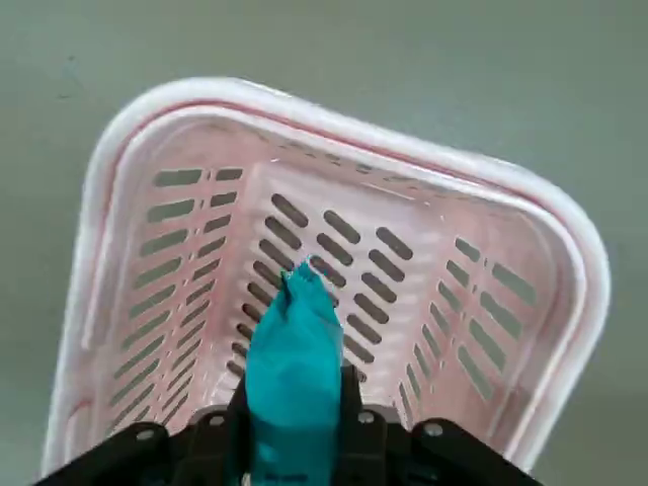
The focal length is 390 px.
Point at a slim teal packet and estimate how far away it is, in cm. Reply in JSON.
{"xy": [294, 379], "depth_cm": 12.1}
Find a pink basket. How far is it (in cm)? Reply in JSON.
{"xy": [462, 265], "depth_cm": 24.7}
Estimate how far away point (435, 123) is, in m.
0.275
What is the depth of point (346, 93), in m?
0.275
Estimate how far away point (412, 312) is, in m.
0.302
